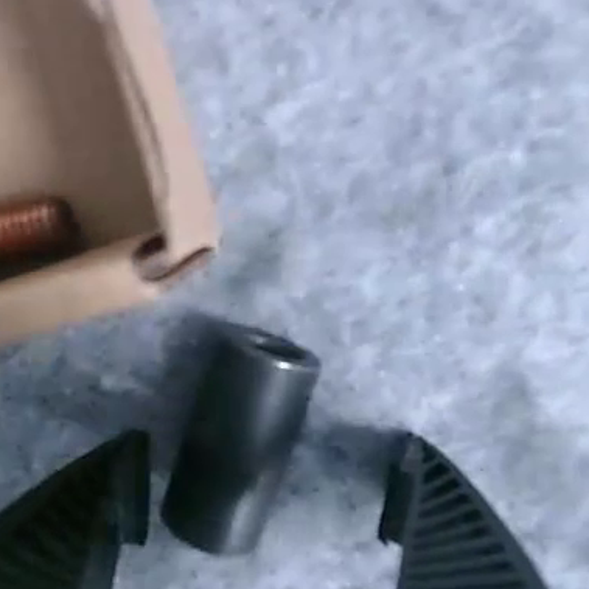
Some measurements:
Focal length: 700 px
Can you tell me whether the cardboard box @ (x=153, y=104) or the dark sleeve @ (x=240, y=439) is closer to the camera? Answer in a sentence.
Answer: Of the cardboard box @ (x=153, y=104) and the dark sleeve @ (x=240, y=439), the lower depth value goes to the cardboard box.
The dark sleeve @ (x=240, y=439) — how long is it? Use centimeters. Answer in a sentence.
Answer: The span of the dark sleeve @ (x=240, y=439) along its longest direction is 3.8 centimeters.
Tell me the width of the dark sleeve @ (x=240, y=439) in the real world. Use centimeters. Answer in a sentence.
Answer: The physical width of the dark sleeve @ (x=240, y=439) comes out to 1.8 centimeters.
